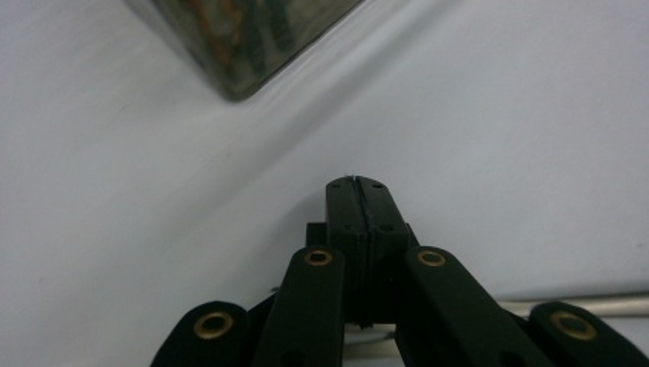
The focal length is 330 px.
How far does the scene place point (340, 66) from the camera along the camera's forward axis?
5.47 inches

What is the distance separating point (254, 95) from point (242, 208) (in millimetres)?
49

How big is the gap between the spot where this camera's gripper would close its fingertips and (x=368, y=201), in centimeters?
2.5

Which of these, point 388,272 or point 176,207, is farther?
point 176,207

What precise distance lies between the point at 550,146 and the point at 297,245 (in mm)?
97

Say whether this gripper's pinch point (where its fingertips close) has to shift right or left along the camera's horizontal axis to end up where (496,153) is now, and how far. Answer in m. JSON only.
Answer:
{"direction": "right", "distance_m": 0.052}

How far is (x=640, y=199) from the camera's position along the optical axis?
10.9cm

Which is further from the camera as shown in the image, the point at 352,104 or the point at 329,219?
the point at 352,104

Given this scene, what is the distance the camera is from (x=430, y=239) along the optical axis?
0.371 ft

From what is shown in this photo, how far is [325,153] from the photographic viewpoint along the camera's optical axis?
0.128 m

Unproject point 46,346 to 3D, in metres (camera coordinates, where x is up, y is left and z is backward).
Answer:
(-0.058, 0.098, -0.117)

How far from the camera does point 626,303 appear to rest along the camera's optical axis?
98 millimetres

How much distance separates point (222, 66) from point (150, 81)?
0.135 ft

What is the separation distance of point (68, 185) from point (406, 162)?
138 mm

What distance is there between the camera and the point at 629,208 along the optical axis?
0.355ft

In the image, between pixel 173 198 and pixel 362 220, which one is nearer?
pixel 362 220

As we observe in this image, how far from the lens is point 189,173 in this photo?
13.2 centimetres

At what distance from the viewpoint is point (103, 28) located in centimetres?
16.2

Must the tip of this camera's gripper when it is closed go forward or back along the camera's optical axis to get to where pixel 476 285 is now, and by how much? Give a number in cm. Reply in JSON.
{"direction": "back", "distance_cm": 5.0}

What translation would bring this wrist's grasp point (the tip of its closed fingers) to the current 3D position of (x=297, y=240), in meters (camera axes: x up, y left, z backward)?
(-0.013, 0.019, -0.005)

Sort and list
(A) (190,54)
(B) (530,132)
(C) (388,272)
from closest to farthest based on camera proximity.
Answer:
(C) (388,272) → (B) (530,132) → (A) (190,54)

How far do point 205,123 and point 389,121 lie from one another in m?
0.075

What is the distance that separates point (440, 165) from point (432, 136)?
1.2 cm

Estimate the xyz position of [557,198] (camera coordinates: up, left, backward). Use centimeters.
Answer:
(-0.5, -7.9, -11.2)

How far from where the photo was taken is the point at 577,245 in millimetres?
107

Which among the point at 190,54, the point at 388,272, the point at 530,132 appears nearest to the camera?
the point at 388,272

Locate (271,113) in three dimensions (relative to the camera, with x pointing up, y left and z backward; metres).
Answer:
(0.028, 0.022, -0.136)
